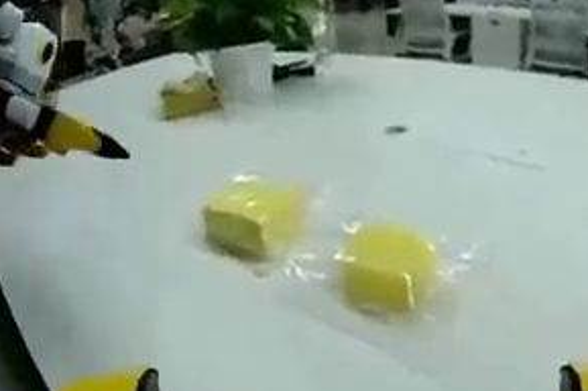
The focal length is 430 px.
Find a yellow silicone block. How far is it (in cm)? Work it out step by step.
Position in the image: (387, 261)
Endpoints: (342, 268), (436, 268)
Size in the image = 436 − 342 = 94 px
True size ≈ 7.4 cm
Distance from the camera = focal length × true size / size in the image = 430 × 7.4 / 94 = 33.9 cm
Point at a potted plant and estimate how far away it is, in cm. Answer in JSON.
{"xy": [243, 13], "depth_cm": 84.4}
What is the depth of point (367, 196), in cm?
50.2
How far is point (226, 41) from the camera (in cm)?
87.4
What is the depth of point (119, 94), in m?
1.231
